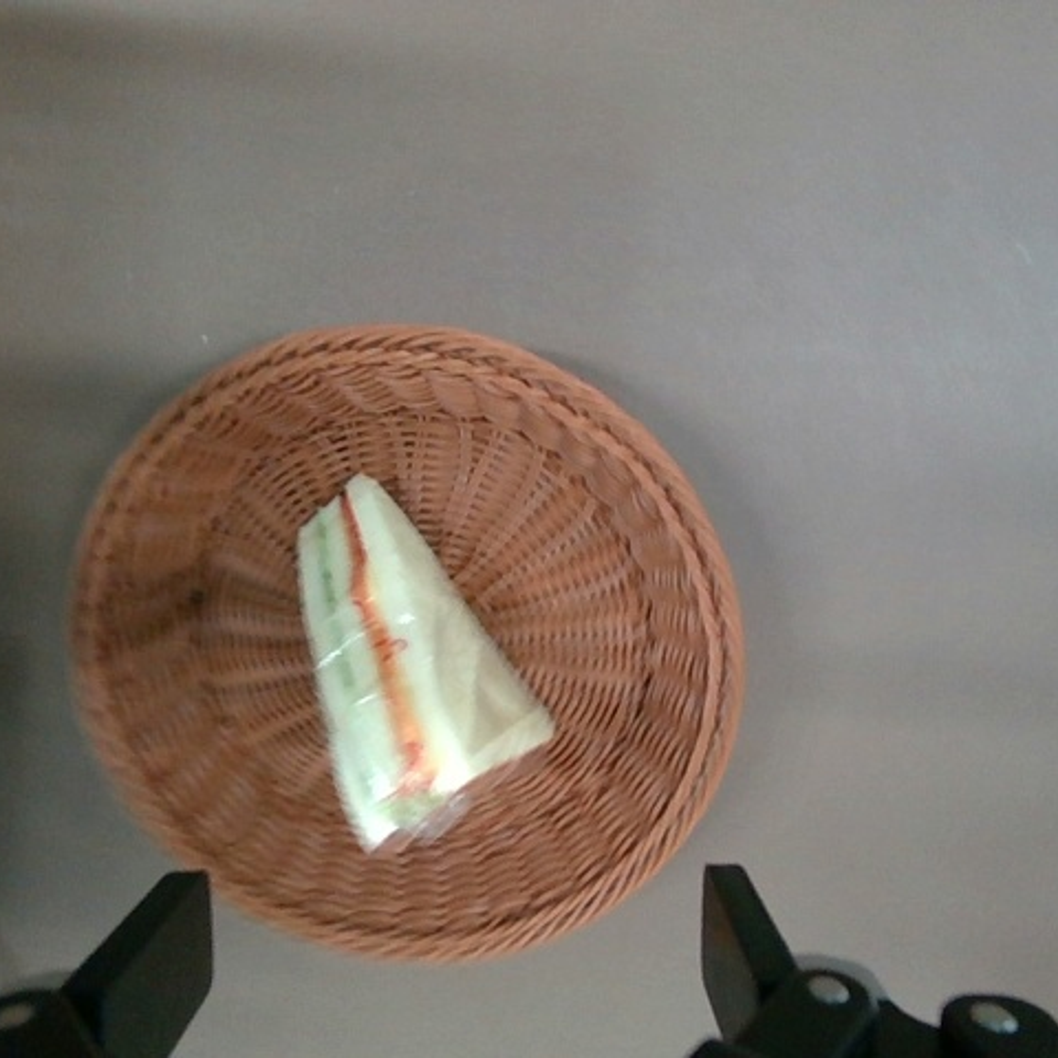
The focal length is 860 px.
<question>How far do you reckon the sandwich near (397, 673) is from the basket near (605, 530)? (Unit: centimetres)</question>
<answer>12 cm.</answer>
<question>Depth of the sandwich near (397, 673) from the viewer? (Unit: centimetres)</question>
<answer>32 cm.</answer>
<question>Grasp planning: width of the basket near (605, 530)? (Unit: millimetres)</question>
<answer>285 mm.</answer>
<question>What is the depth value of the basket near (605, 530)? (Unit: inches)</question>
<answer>15 in.</answer>
